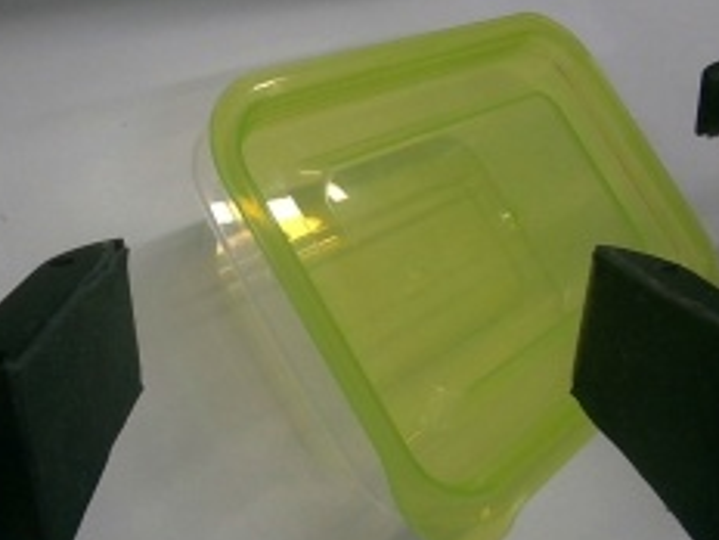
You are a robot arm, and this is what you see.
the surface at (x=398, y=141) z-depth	9.5 in.
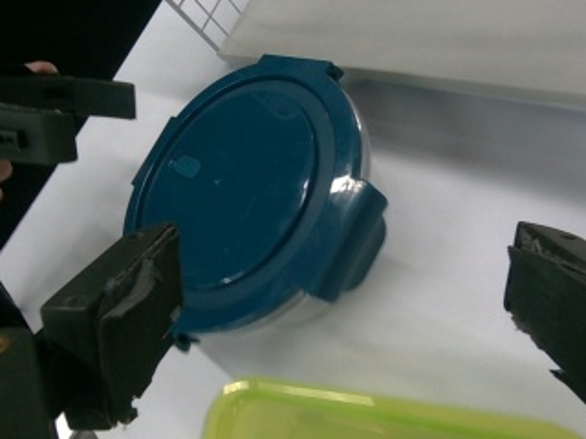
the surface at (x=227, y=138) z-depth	8.2 in.
